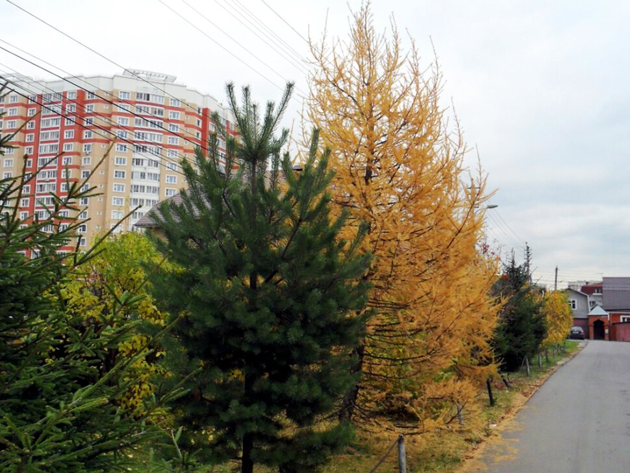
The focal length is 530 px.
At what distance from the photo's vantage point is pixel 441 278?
735 cm

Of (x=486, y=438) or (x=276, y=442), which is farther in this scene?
(x=486, y=438)

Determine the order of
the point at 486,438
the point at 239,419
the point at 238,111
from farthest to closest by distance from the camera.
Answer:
the point at 486,438 → the point at 238,111 → the point at 239,419

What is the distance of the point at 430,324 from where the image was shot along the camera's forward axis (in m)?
7.28

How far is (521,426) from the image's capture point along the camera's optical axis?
486 inches

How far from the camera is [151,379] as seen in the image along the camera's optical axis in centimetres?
563

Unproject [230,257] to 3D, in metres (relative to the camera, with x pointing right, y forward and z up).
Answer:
(-0.88, 5.48, -0.22)

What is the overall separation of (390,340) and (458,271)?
1511mm

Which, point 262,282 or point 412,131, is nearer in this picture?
point 262,282

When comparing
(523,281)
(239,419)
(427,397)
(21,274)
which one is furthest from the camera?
(523,281)

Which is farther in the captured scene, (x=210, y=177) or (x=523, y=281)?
(x=523, y=281)

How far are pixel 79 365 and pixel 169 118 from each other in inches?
2340

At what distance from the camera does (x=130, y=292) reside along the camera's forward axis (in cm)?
278

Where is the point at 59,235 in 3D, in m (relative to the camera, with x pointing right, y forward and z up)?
(-1.27, 2.60, 0.00)

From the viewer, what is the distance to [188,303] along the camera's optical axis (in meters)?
5.41

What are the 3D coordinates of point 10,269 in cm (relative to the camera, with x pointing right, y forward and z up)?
(-141, 242, -15)

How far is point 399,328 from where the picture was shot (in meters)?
7.62

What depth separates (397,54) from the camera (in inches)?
321

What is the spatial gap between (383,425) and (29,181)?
6.41 m

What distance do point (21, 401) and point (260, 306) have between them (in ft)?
9.29

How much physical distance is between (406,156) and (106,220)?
51.2 metres

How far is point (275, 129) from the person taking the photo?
639 cm

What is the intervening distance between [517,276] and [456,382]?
14.1 metres
